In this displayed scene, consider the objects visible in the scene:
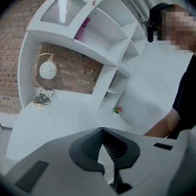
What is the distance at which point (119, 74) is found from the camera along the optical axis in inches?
30.34

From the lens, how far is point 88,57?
0.614 meters

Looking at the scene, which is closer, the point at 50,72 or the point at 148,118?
the point at 50,72

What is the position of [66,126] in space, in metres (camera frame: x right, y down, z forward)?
(-0.220, 0.194, 0.346)

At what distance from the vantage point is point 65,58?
1.659 ft

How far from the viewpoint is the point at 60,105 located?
51.1 cm

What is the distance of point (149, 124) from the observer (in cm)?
54.4

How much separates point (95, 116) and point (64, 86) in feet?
1.697

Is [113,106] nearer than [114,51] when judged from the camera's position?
No

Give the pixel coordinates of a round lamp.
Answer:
(47, 71)

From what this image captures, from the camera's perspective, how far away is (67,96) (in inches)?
25.27

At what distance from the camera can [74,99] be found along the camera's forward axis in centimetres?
70.0

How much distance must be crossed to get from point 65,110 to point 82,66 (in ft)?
1.721

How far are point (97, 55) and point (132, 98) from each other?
2.398 ft

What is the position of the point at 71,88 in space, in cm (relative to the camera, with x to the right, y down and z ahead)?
(-34.5, -12.6, 71.1)

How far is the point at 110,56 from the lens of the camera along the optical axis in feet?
1.792

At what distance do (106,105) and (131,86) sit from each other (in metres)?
0.486

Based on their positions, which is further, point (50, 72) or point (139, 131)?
point (139, 131)
